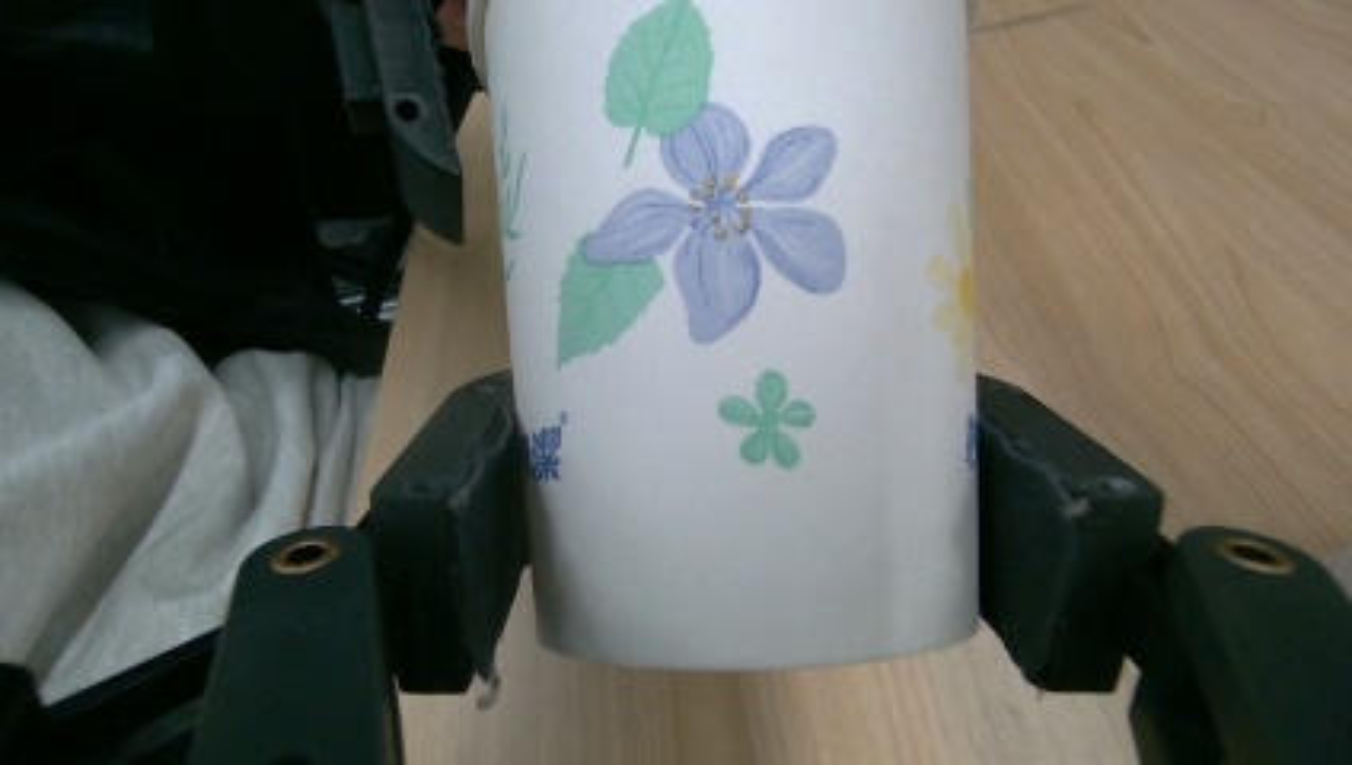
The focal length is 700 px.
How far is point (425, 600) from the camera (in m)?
0.067
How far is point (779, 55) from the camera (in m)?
0.068
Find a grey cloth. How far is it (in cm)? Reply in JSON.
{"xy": [176, 460], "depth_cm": 25.2}
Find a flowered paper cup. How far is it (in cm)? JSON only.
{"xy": [734, 170], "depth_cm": 6.9}
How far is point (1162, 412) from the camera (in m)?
0.229
